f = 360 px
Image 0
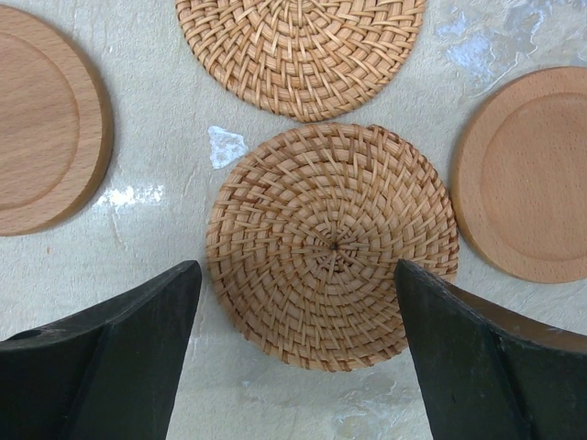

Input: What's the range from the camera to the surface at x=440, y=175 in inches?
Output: 6 in
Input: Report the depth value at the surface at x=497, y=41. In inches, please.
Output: 6 in
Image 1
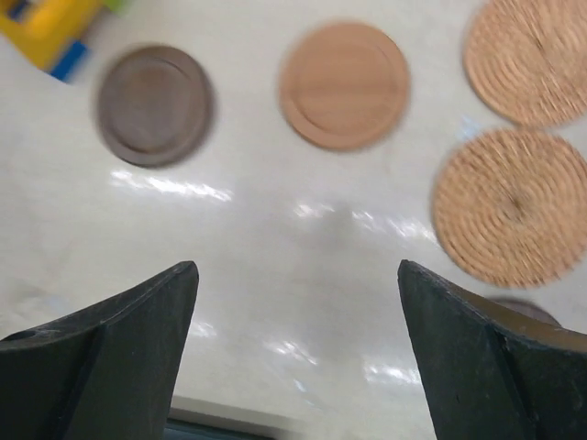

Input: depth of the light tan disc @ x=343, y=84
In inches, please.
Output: 10 in
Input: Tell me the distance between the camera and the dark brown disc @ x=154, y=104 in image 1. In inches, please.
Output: 10 in
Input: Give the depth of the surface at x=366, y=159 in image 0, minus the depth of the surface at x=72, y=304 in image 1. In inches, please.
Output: -5 in
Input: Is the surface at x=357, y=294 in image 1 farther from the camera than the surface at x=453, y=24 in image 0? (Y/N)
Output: Y
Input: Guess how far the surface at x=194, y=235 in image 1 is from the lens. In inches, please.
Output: 10 in
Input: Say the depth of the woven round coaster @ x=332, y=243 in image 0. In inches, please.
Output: 6 in
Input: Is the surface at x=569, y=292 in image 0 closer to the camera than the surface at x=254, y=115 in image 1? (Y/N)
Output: Y
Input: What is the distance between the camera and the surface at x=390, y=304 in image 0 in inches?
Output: 6 in
